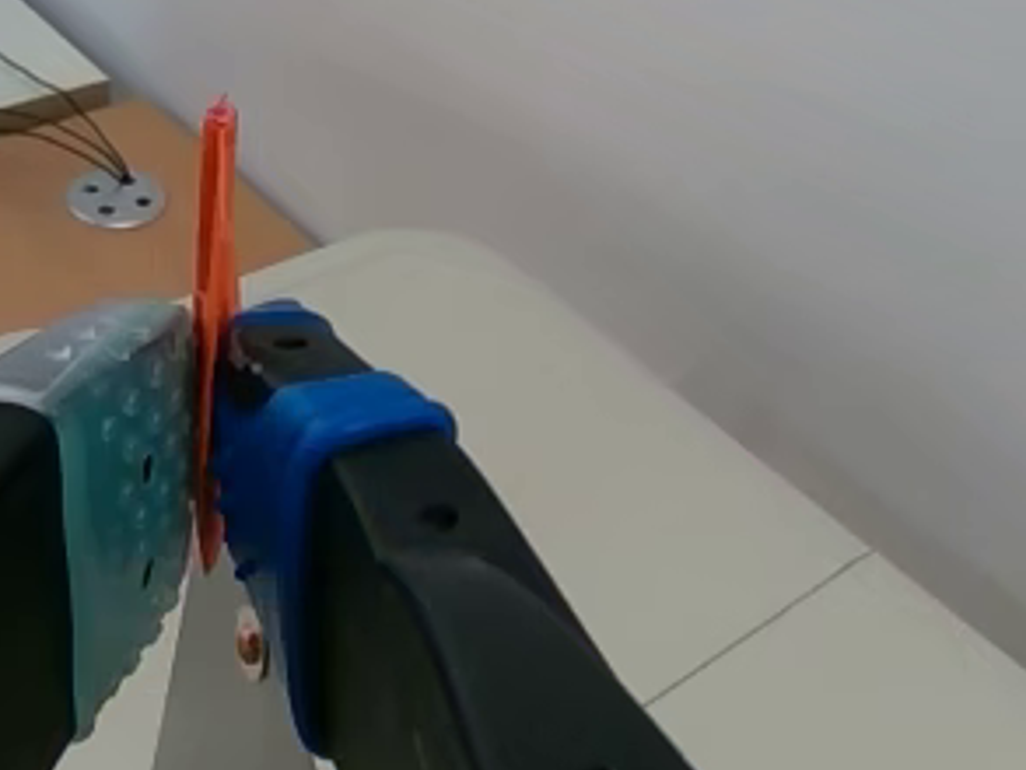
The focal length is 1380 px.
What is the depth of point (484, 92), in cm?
83.3
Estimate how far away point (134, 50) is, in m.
1.158
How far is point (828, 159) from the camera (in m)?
0.656
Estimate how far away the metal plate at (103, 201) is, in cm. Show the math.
Physical size ≈ 7.1 cm
Opposite edges: (68, 201), (162, 201)
Size in the image = 162 - 68 = 94 px
Distance from the camera = focal length × physical size / size in the image = 1380 × 7.1 / 94 = 104.2 cm
